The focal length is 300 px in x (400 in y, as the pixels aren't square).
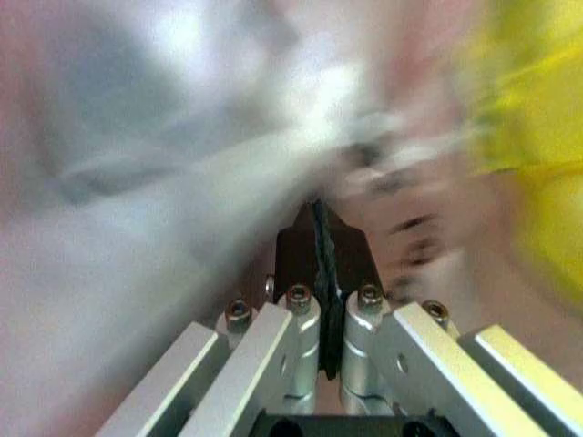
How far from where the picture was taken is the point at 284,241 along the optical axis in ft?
0.38

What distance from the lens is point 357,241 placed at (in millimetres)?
118

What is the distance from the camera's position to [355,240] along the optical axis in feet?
0.38
